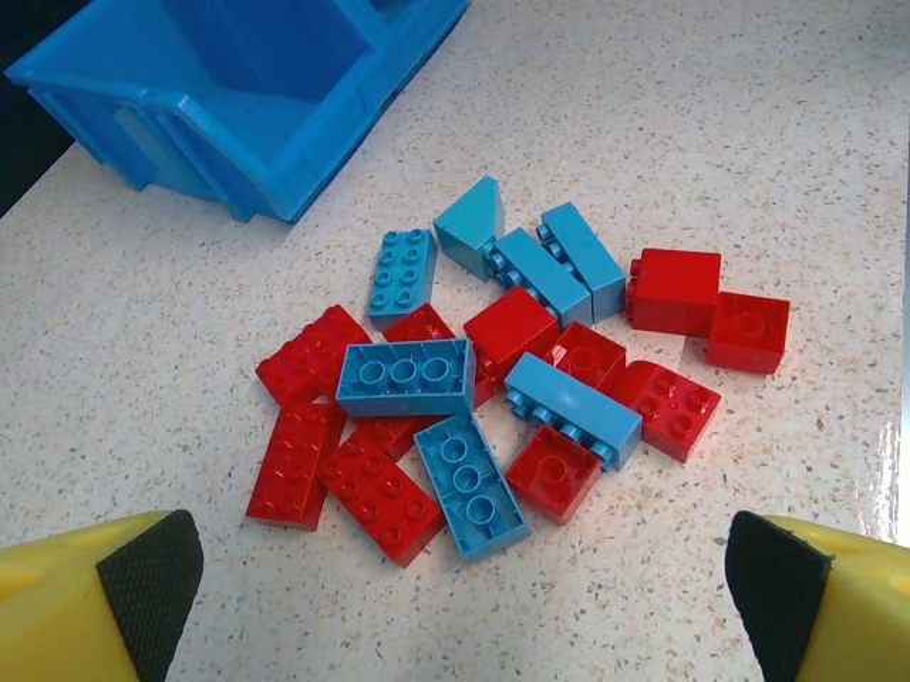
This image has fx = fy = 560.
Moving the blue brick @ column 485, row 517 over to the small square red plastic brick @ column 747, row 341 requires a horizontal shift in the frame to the right.
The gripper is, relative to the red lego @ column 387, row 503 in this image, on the right.
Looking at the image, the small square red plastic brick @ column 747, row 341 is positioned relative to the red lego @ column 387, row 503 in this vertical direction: up.
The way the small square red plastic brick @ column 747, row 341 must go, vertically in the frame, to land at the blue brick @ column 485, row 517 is down.
